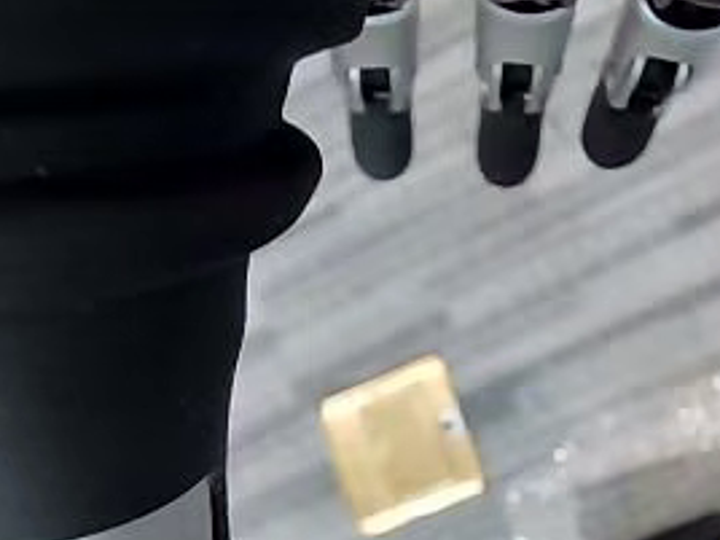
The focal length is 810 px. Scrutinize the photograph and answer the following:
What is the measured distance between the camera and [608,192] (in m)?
0.608

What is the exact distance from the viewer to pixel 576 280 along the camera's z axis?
59.9 cm

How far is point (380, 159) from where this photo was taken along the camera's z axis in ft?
0.581

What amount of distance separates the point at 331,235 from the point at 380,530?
9.63 inches

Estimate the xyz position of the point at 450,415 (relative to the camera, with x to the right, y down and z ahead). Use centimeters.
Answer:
(7.0, 11.0, 60.6)

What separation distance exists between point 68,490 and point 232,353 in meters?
0.020

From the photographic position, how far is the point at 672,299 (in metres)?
0.570

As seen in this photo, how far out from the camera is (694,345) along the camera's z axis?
0.556 meters

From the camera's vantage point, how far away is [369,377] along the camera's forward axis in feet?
2.102

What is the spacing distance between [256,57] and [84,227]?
1.8 cm

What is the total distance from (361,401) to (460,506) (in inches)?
4.52

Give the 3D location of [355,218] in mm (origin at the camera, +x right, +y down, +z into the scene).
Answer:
(-1, -41, 680)

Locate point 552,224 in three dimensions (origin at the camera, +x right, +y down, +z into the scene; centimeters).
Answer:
(14.8, -3.5, 61.7)

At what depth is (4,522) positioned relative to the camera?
70mm

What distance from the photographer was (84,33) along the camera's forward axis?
51mm

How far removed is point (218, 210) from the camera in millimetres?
62

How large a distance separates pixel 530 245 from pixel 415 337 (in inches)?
4.47

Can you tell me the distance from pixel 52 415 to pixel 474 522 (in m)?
0.555
